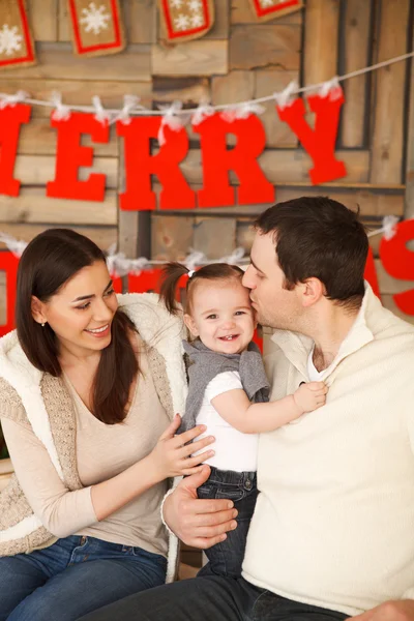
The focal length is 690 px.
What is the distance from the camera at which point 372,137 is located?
3.21 metres

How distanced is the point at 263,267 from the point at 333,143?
5.30 ft

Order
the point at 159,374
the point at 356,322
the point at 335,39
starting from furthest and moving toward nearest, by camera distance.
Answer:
the point at 335,39 > the point at 159,374 > the point at 356,322

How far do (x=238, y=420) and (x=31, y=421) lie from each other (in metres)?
0.57

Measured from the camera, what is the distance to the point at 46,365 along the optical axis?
1896 millimetres

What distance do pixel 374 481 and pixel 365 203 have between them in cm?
193

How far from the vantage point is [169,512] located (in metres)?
1.80

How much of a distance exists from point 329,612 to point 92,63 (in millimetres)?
2584

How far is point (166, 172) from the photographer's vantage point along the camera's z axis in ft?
10.6

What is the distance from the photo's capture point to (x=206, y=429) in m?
1.79

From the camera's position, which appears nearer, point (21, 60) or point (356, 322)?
point (356, 322)

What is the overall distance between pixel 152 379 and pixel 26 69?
1.94 meters

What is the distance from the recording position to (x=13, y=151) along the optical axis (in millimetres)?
3225

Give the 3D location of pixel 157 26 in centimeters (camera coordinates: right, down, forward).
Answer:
(-22, -130, 316)

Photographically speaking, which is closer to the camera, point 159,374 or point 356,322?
point 356,322

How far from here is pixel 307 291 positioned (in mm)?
1692

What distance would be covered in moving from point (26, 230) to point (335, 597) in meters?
2.34

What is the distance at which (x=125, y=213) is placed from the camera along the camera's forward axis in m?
3.28

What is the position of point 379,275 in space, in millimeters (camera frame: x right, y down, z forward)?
(814, -164, 3270)

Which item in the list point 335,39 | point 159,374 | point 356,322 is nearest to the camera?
point 356,322

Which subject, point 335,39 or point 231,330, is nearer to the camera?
point 231,330

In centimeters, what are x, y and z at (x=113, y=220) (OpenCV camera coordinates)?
(-44, -42, 329)

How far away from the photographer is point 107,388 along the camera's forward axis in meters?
1.92
